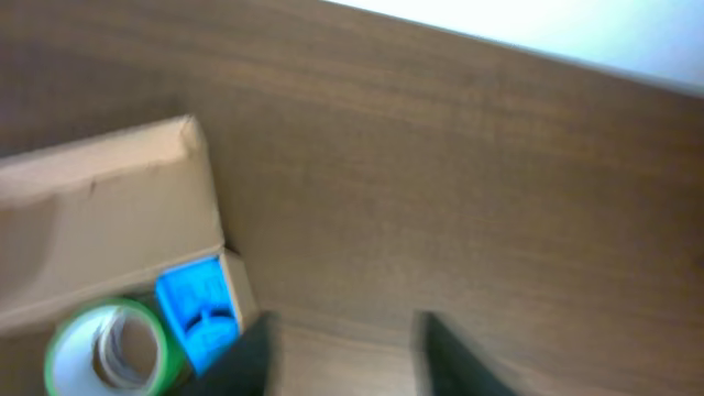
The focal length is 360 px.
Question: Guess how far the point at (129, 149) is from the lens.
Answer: around 34.0 centimeters

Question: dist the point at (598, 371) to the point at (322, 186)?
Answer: around 38.0 centimeters

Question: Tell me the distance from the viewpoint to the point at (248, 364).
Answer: around 7.6 centimeters

